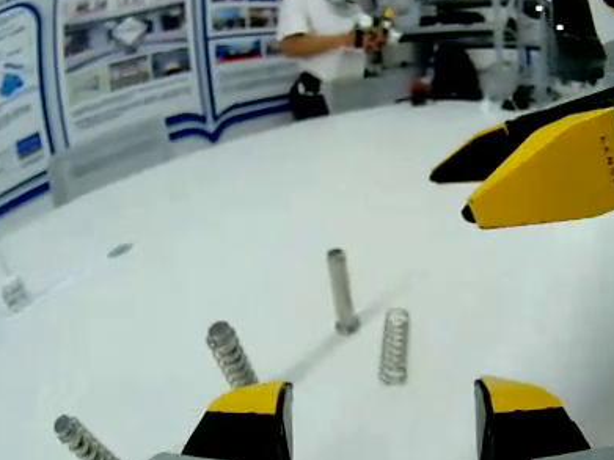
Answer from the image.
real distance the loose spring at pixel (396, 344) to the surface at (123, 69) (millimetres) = 2184
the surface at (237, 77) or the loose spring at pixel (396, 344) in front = loose spring at pixel (396, 344)
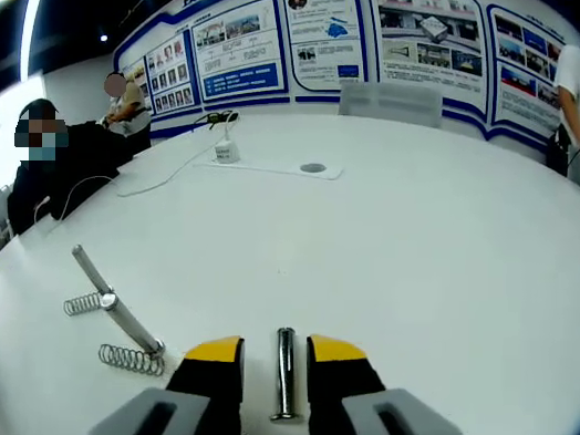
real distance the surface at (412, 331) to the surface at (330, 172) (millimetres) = 268
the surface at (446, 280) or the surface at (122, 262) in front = surface at (446, 280)
